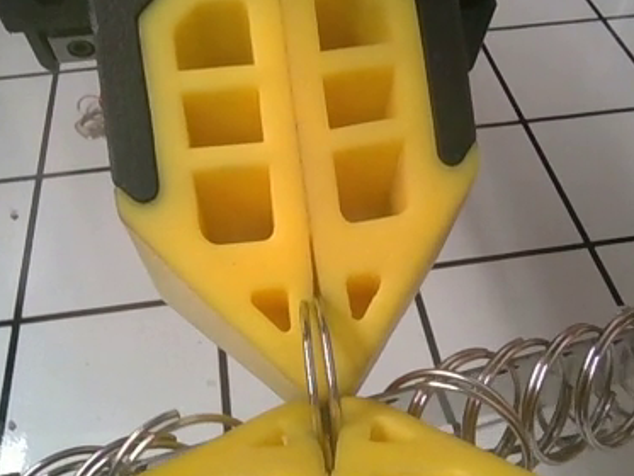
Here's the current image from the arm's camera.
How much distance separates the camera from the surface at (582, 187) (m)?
0.390 m
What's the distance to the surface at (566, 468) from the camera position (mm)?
292 mm
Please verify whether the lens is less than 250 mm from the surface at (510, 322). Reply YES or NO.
NO
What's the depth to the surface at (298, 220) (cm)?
9.2 cm
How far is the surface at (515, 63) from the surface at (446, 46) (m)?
0.397 m
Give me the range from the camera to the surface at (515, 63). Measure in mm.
461 mm
